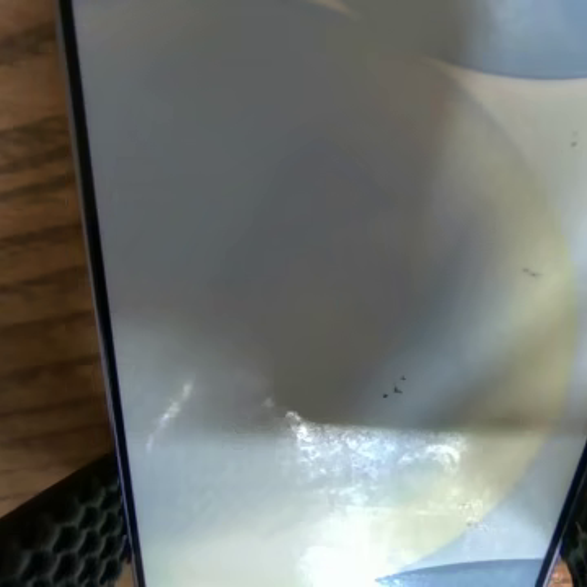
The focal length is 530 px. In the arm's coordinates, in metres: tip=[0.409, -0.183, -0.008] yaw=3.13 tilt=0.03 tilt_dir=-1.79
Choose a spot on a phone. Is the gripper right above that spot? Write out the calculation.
Phone: pixel (388, 172)
Going straight down, the gripper lands at: (322, 482)
Error right in the picture ≈ 0.007 m
Error up in the picture ≈ 0.057 m
Picture right, in the arm's axes = (cos(yaw), sin(yaw)) = (cos(3.13), sin(3.13)) = (-1.000, 0.012)
Picture up, in the arm's axes = (-sin(yaw), cos(yaw)) = (-0.012, -1.000)
Move = error right × picture right + error up × picture up = 0.007 × (-1.000, 0.012) + 0.057 × (-0.012, -1.000) = (-0.008, -0.057) m
Target = tip + move = (0.409, -0.183) + (-0.008, -0.057) = (0.401, -0.240) m
Distance to move = √((-0.008)² + (-0.057)²) = 0.058 m
Lined up (within 0.02 m)? 0.058 ≥ 0.02, so no
